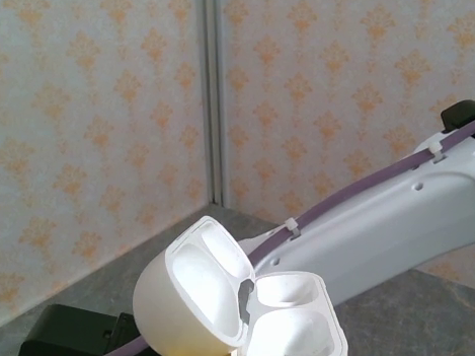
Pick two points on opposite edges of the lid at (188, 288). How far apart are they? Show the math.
True size ~ 2.0 cm
Endpoints: (159, 254), (238, 346)
Apparent size = sqrt((238 - 159)**2 + (346 - 254)**2) = 121 px
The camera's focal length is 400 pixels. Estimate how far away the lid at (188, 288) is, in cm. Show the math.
Depth = focal length * true size / apparent size = 400 * 2.0 / 121 = 6.6 cm
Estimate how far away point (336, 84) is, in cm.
72.9
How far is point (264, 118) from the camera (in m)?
0.834
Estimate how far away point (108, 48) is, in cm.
63.3
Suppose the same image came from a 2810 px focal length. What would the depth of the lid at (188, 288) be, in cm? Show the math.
Depth = focal length * true size / apparent size = 2810 * 2.0 / 121 = 46.4 cm
